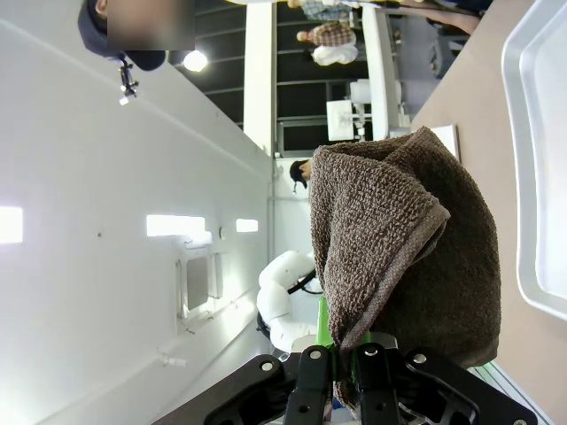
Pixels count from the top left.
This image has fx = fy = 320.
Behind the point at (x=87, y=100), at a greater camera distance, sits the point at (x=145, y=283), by 65 centimetres.
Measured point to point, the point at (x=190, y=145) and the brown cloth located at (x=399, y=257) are 333 centimetres apart.
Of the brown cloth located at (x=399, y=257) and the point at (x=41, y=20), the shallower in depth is the brown cloth located at (x=399, y=257).
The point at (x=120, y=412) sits 186 centimetres from the camera.
